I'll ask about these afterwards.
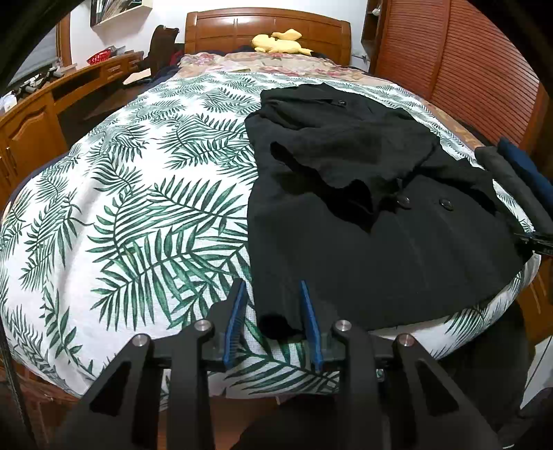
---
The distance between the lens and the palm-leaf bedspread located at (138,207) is 0.18m.
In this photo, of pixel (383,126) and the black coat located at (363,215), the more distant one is pixel (383,126).
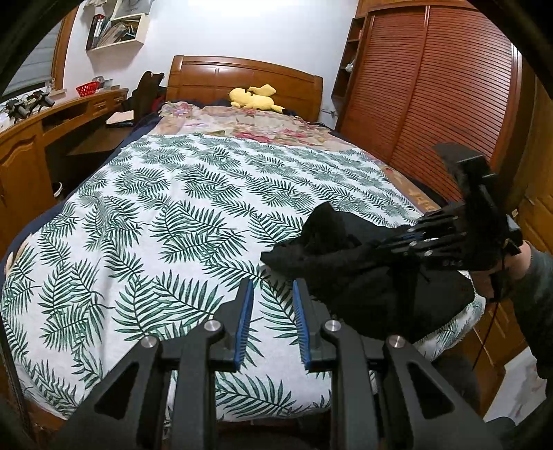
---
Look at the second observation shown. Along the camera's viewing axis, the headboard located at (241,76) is 1.52m out.
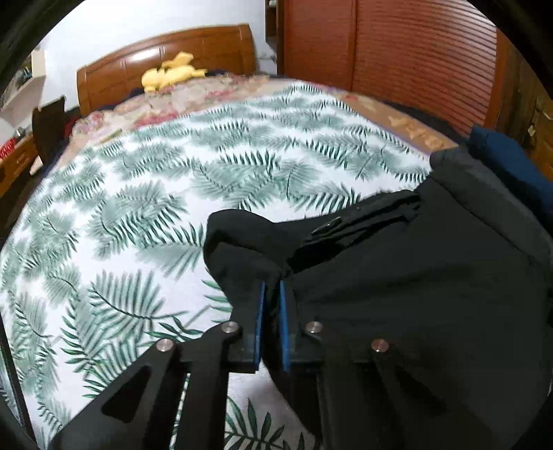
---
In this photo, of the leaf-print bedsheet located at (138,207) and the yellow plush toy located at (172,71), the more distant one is the yellow plush toy.
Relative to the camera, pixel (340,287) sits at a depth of 0.13m.
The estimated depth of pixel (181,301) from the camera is 0.18m.
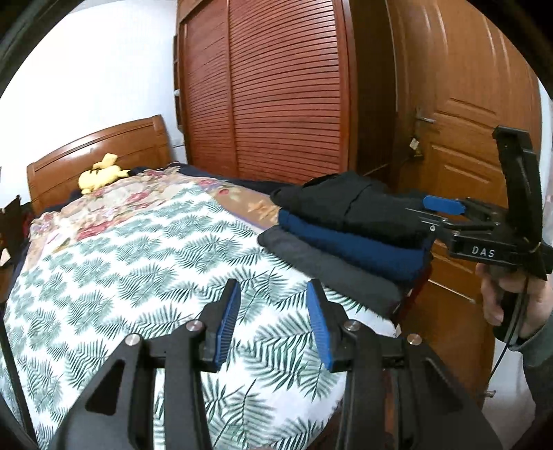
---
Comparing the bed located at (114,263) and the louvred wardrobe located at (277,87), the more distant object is the louvred wardrobe.
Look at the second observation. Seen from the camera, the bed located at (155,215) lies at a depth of 0.40m.
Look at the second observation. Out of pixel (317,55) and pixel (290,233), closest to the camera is pixel (290,233).
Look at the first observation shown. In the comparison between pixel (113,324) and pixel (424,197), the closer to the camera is pixel (113,324).
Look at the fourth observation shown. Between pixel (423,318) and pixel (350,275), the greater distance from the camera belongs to pixel (423,318).
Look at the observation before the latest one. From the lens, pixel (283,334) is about 0.08m away.
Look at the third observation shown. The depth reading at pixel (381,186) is 0.31m.
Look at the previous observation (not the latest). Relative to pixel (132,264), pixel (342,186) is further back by 0.09m.
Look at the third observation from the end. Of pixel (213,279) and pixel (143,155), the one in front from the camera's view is pixel (213,279).
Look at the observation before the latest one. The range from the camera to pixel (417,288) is 0.12m.
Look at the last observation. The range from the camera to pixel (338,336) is 0.08m.
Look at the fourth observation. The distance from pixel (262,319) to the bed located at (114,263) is 0.56m.
